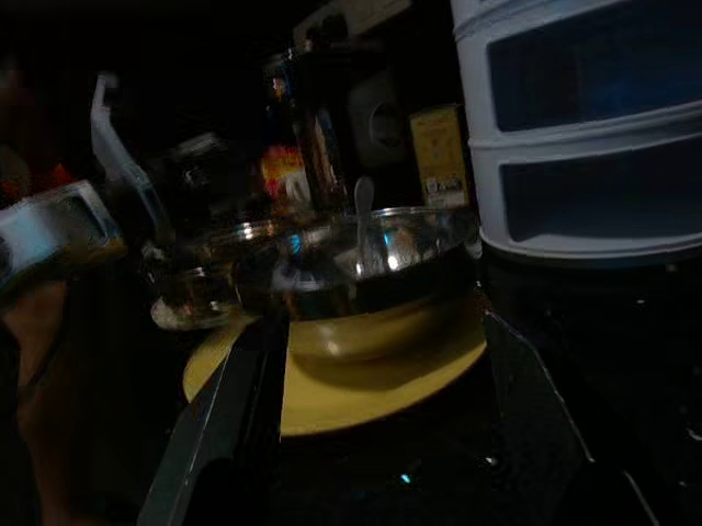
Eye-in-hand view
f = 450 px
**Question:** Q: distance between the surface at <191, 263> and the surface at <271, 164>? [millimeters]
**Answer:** approximately 577 millimeters

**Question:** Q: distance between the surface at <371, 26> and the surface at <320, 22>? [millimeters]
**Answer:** approximately 161 millimeters

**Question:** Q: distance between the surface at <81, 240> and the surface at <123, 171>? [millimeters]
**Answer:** approximately 59 millimeters

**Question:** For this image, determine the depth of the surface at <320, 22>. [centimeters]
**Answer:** approximately 89.9 centimeters

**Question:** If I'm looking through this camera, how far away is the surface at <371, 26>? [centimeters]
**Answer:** approximately 78.8 centimeters

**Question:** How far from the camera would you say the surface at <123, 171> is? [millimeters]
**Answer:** approximately 307 millimeters

